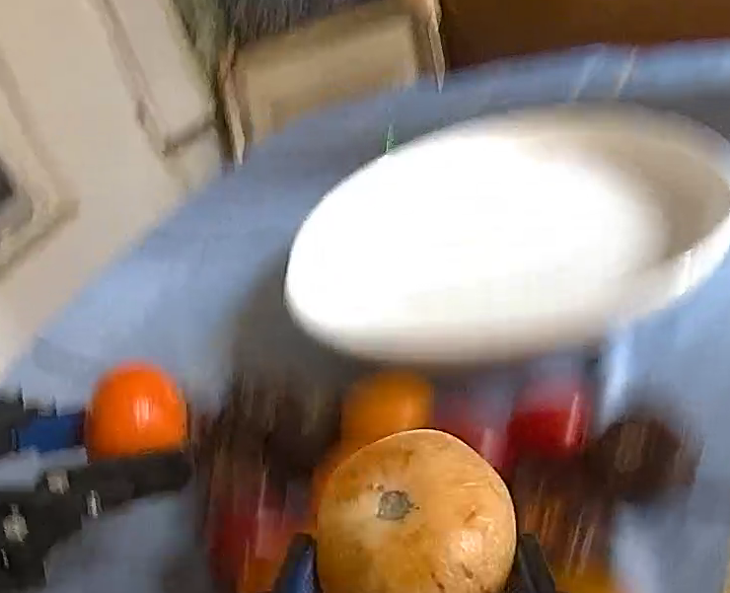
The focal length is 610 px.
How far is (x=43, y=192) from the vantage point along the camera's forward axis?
1.34 metres

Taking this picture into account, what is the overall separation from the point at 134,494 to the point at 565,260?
9.46 inches

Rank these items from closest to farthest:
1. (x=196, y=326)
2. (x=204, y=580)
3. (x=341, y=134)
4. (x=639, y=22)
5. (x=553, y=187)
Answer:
1. (x=204, y=580)
2. (x=553, y=187)
3. (x=196, y=326)
4. (x=341, y=134)
5. (x=639, y=22)

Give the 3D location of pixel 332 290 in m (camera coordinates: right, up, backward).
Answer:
(-0.018, 0.003, -0.343)

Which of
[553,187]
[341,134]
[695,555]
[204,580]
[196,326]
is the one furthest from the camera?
[341,134]

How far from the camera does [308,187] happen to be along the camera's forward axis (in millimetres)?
587

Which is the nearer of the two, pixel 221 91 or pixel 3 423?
pixel 3 423

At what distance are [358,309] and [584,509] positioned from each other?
185 mm

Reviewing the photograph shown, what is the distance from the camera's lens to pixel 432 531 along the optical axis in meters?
0.10

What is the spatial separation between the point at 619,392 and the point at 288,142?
2.018 ft

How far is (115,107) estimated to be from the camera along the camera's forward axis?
1.43 metres

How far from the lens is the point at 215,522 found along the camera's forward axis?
0.21 metres

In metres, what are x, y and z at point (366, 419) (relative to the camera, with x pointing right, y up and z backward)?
(0.000, -0.048, -0.232)

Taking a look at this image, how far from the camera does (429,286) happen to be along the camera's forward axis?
340 mm

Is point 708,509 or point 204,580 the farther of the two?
point 204,580

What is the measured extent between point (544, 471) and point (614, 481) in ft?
0.08

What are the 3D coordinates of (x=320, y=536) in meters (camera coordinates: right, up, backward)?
(-0.009, -0.046, -0.112)

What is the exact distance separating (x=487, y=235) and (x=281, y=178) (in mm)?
338

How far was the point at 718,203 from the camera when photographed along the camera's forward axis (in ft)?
0.90

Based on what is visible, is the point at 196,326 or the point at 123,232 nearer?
the point at 196,326

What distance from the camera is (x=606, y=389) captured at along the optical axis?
0.771 ft

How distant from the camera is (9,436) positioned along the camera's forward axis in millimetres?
210

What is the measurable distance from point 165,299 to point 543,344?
357 mm
